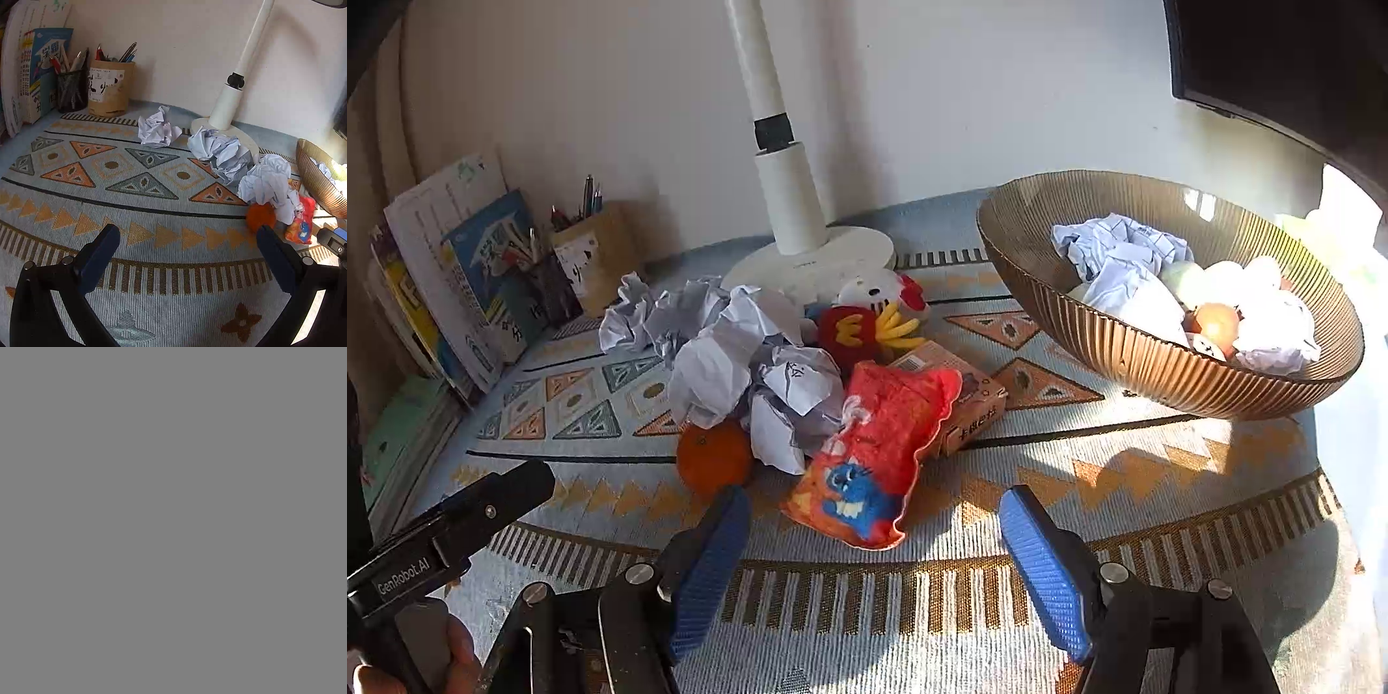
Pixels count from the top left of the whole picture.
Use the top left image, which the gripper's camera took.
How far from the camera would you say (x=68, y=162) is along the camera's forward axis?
19.8cm

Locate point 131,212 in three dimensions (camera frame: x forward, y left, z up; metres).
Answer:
(0.167, 0.044, -0.041)

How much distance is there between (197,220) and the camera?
17.7 cm

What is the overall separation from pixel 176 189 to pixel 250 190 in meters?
0.091

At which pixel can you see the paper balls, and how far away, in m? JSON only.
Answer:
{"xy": [265, 181], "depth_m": 0.166}

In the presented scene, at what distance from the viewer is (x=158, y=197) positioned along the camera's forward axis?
0.191 metres

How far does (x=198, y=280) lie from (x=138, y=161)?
173 millimetres

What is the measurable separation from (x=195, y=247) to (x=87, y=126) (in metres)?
0.282

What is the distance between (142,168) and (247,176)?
138 millimetres

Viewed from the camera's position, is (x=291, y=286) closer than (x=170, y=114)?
Yes

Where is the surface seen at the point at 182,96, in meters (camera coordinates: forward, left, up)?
(0.379, -0.020, 0.194)

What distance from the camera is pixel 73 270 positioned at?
57 mm

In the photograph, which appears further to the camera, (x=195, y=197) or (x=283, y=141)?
(x=283, y=141)

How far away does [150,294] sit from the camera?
108 mm

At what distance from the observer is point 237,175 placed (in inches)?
7.67

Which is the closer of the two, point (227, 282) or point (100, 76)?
point (227, 282)

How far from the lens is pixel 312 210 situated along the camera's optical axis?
184 mm

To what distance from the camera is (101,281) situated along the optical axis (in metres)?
0.105
